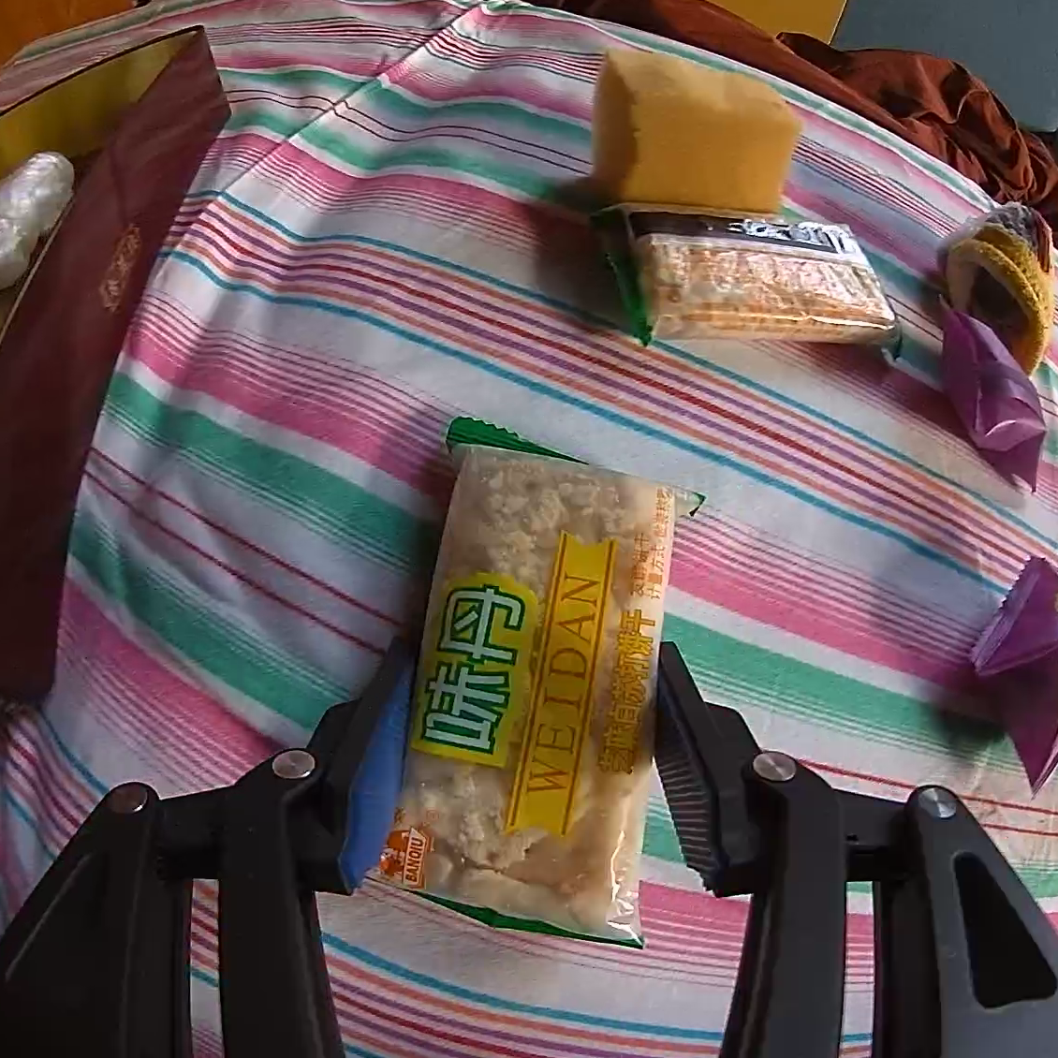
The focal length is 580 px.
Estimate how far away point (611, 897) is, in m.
0.088
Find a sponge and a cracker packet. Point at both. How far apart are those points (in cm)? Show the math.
Sponge: pixel (682, 133), depth ≈ 14.9 cm
Cracker packet: pixel (521, 814), depth ≈ 9.5 cm
Difference across the image ≈ 18.0 cm
Depth difference = 14.9 - 9.5 = 5.4 cm
Total distance = √(difference across the image² + depth difference²) = √(18.0² + 5.4²) = 18.8 cm
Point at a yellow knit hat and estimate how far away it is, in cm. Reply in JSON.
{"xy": [999, 264], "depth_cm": 16.0}
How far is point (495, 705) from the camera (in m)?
0.103
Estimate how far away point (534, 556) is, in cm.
11.4
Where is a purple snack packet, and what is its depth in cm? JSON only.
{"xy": [999, 408], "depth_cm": 14.1}
